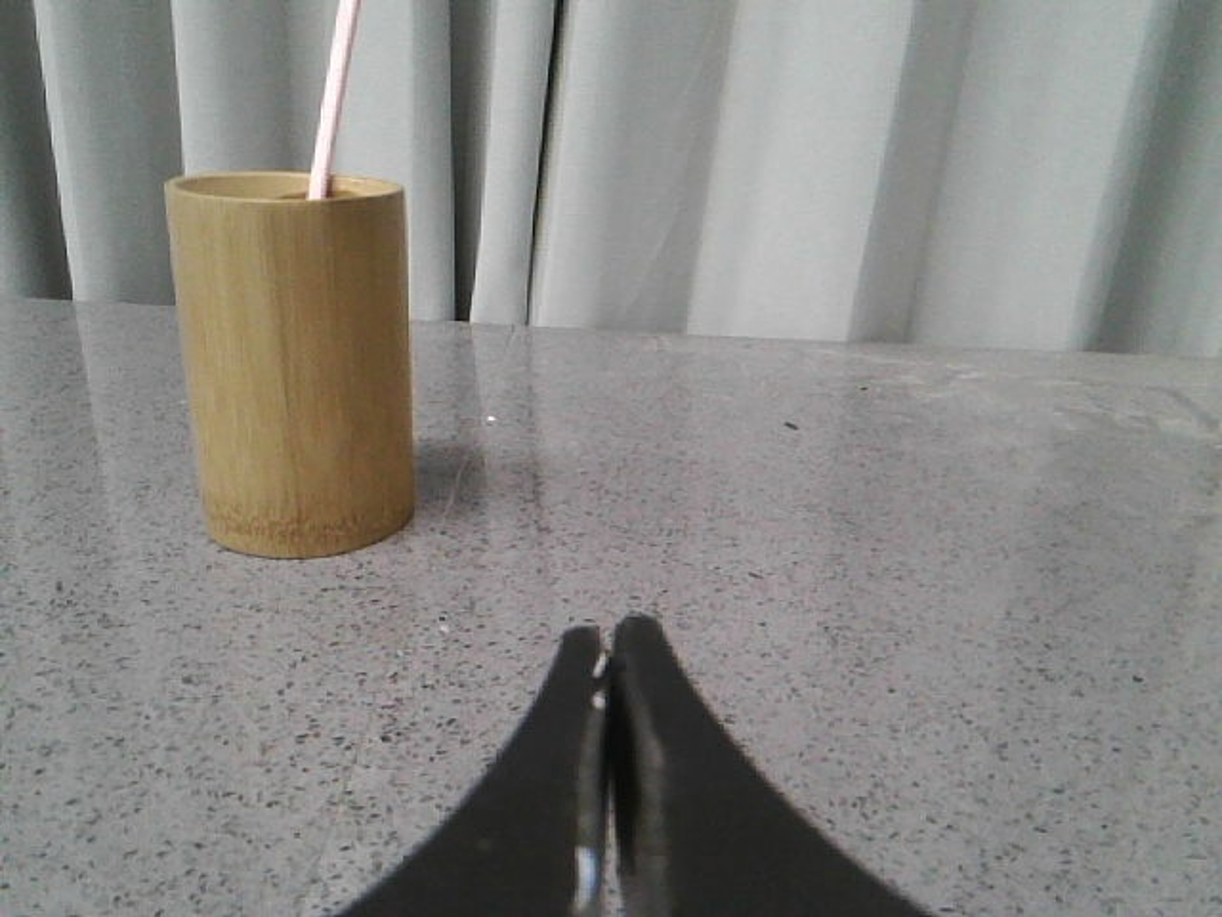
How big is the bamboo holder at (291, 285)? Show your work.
Physical size ≈ 14.9 cm
Edges: (284, 172), (298, 556)
Size in the image = √((298 - 284)² + (556 - 172)²) = 384 px
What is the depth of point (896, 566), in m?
0.366
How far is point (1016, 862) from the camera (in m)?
0.229
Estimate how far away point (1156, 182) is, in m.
0.674
